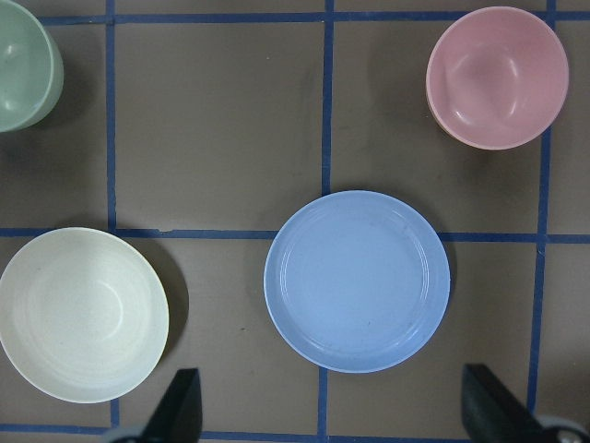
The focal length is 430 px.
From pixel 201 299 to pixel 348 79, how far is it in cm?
30.1

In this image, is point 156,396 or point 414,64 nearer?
point 414,64

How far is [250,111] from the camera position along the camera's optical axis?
48.2 centimetres

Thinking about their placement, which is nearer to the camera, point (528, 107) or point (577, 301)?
point (528, 107)

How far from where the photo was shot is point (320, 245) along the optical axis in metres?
0.483

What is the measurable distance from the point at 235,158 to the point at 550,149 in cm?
35.0

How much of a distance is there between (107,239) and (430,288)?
361 millimetres

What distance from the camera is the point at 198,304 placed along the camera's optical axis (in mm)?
500

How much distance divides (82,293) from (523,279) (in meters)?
0.504

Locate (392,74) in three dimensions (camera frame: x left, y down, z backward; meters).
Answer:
(-0.105, -0.162, -0.473)

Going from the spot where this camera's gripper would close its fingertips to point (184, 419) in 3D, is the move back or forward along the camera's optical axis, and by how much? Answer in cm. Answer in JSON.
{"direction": "back", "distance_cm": 3.5}

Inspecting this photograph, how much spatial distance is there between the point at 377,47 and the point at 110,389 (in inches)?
19.30

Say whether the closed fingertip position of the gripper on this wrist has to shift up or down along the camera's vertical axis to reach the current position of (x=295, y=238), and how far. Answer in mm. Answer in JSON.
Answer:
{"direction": "up", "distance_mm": 39}

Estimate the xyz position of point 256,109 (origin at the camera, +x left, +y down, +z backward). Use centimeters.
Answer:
(4.5, -12.6, -48.2)

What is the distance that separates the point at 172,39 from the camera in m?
0.481

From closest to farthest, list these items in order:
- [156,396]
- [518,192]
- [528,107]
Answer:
1. [528,107]
2. [518,192]
3. [156,396]

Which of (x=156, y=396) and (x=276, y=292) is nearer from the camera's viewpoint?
(x=276, y=292)

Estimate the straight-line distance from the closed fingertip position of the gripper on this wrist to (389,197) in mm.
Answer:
322

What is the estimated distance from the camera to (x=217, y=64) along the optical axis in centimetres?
48.0

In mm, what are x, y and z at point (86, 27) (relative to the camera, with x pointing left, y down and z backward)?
(239, -220, -483)

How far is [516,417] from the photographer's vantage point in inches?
4.45

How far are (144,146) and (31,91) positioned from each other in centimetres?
13.8

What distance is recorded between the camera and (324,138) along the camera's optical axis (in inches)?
18.96

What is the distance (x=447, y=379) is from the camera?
494mm

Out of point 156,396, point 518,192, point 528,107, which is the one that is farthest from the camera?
point 156,396

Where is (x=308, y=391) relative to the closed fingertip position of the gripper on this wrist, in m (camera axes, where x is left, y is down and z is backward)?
(-0.002, 0.142, -0.343)

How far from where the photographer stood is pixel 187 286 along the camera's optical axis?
1.637ft
